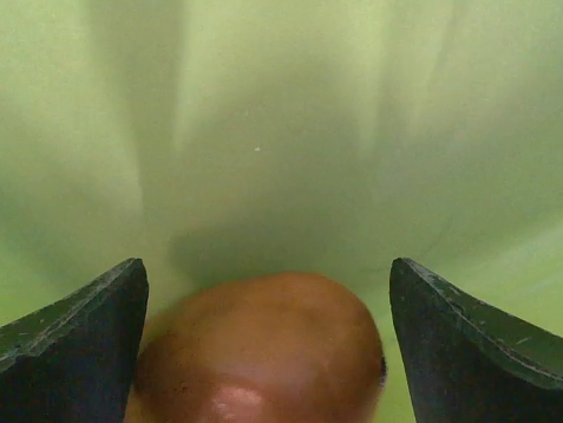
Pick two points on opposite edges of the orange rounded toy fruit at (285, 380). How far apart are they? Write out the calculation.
True size: about 6.6 cm
Edge pixels: (135, 380), (383, 380)
Apparent size = 383 - 135 = 248 px
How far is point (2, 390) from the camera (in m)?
0.068
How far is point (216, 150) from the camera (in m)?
0.145
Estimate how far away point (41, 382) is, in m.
0.079
